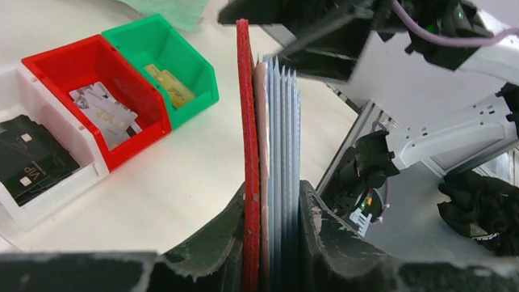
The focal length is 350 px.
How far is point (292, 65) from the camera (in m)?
0.283
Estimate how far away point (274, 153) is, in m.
0.104
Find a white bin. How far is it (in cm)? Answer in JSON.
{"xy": [8, 95], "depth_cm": 46.2}
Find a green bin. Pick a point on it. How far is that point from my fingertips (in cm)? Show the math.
Where the fingertips would meet: pixel (277, 186), depth ≈ 14.9 cm
Green bin: pixel (146, 40), depth ≈ 62.0 cm
Ahead = object depth − fingertip depth = 62.0 − 14.9 = 47.1 cm
Right of the fingertips ≈ -24.0 cm
Down from the fingertips ≈ -20.1 cm
Distance = √(ahead² + right² + down²) = √(47.1² + (-24.0)² + (-20.1)²) = 56.6 cm
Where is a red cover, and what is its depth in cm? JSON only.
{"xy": [246, 64], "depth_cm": 10.5}
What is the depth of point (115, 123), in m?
0.540
